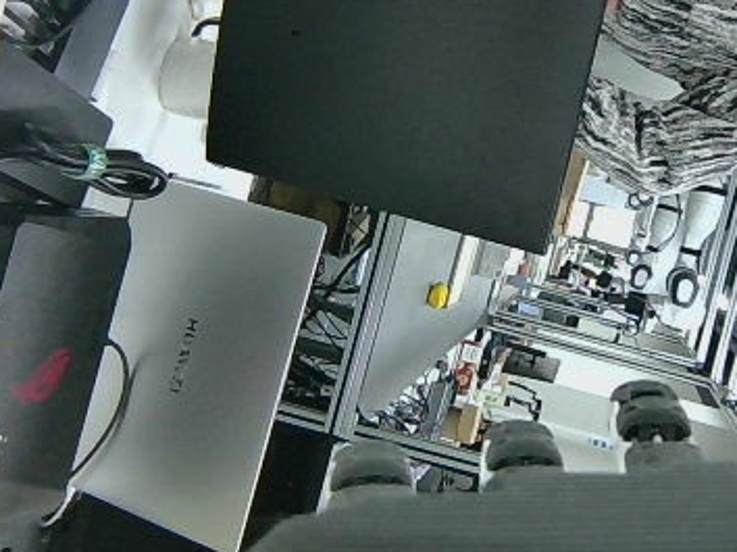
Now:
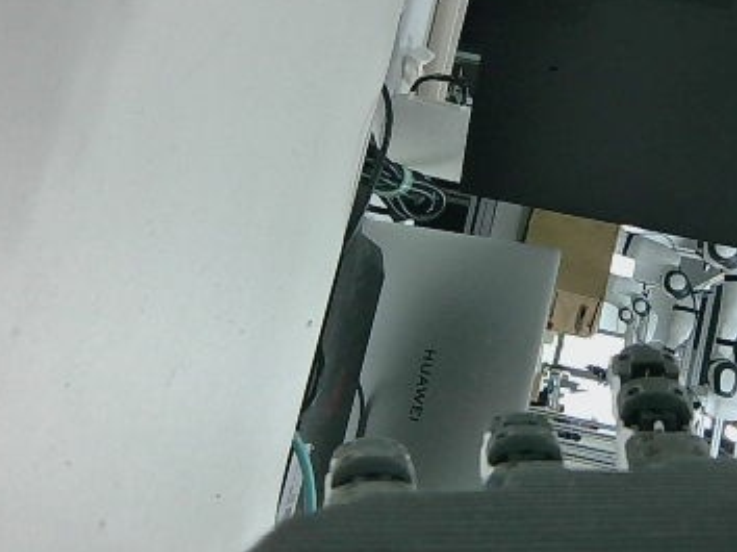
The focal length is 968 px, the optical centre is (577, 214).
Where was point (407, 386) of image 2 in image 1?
[168, 355]
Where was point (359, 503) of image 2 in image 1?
on the gripper
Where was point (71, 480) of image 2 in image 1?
out of view
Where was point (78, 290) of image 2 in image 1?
out of view
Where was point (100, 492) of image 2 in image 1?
out of view
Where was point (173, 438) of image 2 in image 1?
out of view
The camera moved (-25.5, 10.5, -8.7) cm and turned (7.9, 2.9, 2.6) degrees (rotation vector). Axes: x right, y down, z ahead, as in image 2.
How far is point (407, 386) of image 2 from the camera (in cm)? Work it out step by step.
In image 1: (168, 355)
Lens distortion: small
With the camera's turn undone = (168, 355) rotated by (-7.9, -2.9, -2.6) degrees = (105, 521)
Shift in x = 105 - 407 = -302 px
Pixels from centre = 105 - 577 = -472 px
Depth = (focal length * move right - pixels from centre * move ahead) / shift = (968 * (-25.5) - (-472) * (-8.7)) / (-302) = (-24684 - 4106.4) / (-302) = -28790.4 / (-302) = 95.3 cm
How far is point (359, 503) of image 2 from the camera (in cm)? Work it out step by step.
In image 1: it moves with the camera, so can't triangulate
Depth ~ 10.5 cm
